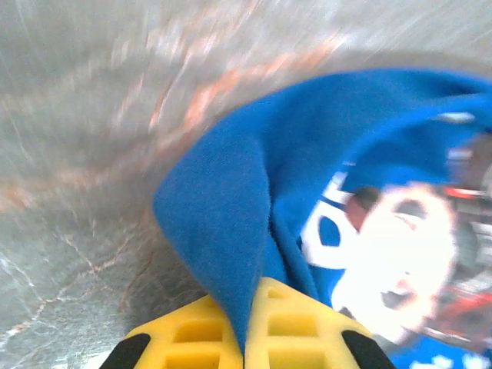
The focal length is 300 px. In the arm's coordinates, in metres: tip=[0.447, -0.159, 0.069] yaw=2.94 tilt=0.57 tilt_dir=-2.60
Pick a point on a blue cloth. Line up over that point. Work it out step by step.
Blue cloth: at (234, 204)
Going straight down, the gripper lands at: (203, 255)
Gap right in the picture ≈ 0.000 m
Gap up in the picture ≈ 0.028 m
Picture right, in the arm's axes = (cos(yaw), sin(yaw)) = (cos(2.94), sin(2.94)) = (-0.980, 0.200)
Picture up, in the arm's axes = (-sin(yaw), cos(yaw)) = (-0.200, -0.980)
Move = gap right × picture right + gap up × picture up = 0.000 × (-0.980, 0.200) + 0.028 × (-0.200, -0.980) = (-0.006, -0.027) m
New position = tip + move = (0.447, -0.159) + (-0.006, -0.027) = (0.441, -0.186) m
Length of the move = √((-0.006)² + (-0.027)²) = 0.028 m
Lined up to begin with (within 0.02 m)? 0.028 ≥ 0.02, so no
